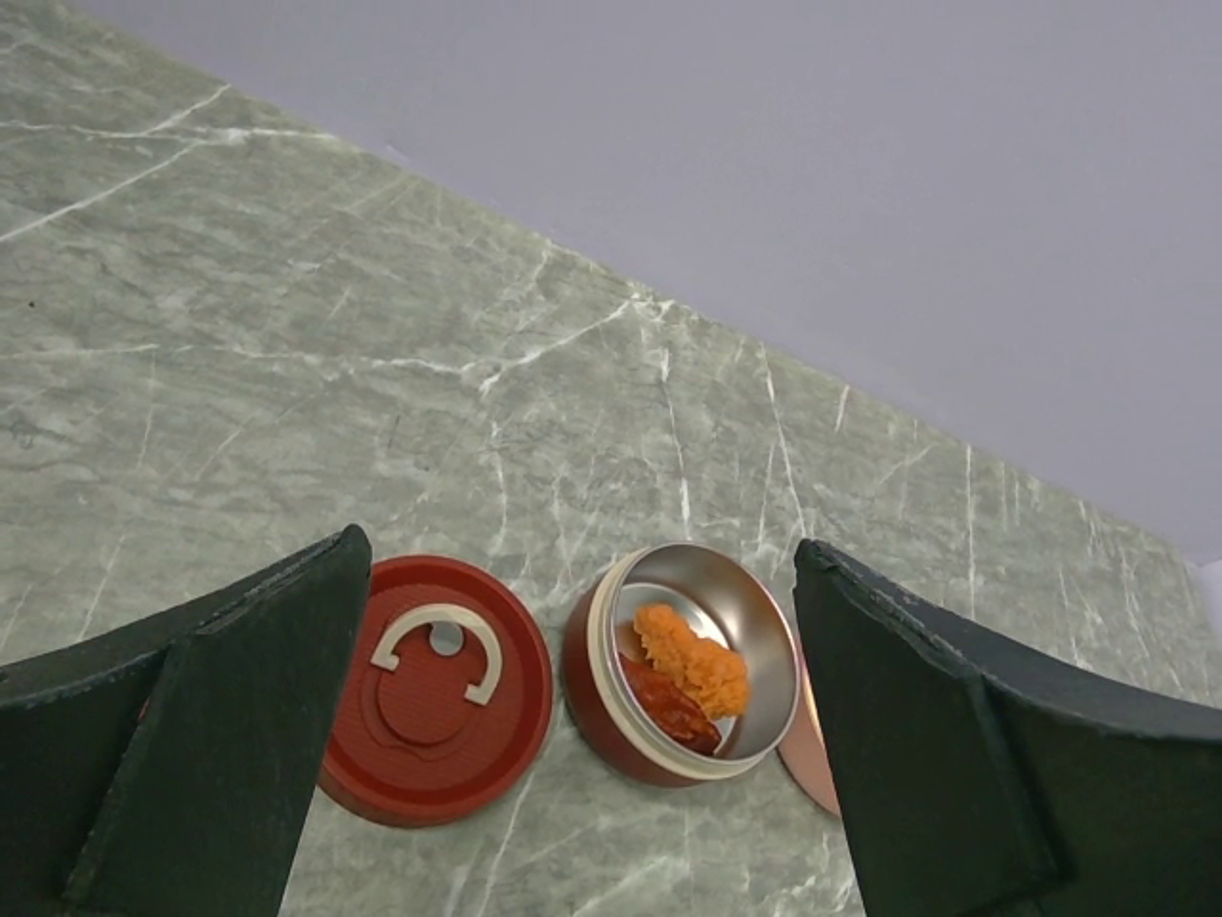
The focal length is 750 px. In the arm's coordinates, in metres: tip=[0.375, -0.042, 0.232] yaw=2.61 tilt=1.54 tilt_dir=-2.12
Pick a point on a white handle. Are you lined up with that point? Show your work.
White handle: pixel (422, 616)
Where the gripper would land, going straight down: (341, 782)
Offset right in the picture ≈ 0.018 m
Offset up in the picture ≈ 0.071 m
Picture right, in the arm's axes = (cos(yaw), sin(yaw)) = (cos(2.61), sin(2.61)) = (-0.862, 0.507)
Picture up, in the arm's axes = (-sin(yaw), cos(yaw)) = (-0.507, -0.862)
Move = offset right · picture right + offset up · picture up = 0.018 · (-0.862, 0.507) + 0.071 · (-0.507, -0.862) = (-0.052, -0.052) m
Goal = tip + move = (0.375, -0.042) + (-0.052, -0.052) = (0.323, -0.094) m
Distance to move = √((-0.052)² + (-0.052)²) = 0.074 m
Lined up (within 0.02 m)? 0.074 ≥ 0.02, so no
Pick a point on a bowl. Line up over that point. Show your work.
Bowl: pixel (697, 581)
Where the gripper would land, going straight down: (341, 782)
Offset right in the picture ≈ 0.158 m
Offset up in the picture ≈ 0.118 m
Picture right, in the arm's axes = (cos(yaw), sin(yaw)) = (cos(2.61), sin(2.61)) = (-0.862, 0.507)
Picture up, in the arm's axes = (-sin(yaw), cos(yaw)) = (-0.507, -0.862)
Move = offset right · picture right + offset up · picture up = 0.158 · (-0.862, 0.507) + 0.118 · (-0.507, -0.862) = (-0.196, -0.022) m
Goal = tip + move = (0.375, -0.042) + (-0.196, -0.022) = (0.179, -0.064) m
Distance to move = √((-0.196)² + (-0.022)²) = 0.197 m
Lined up already (within 0.02 m)? 0.197 ≥ 0.02, so no
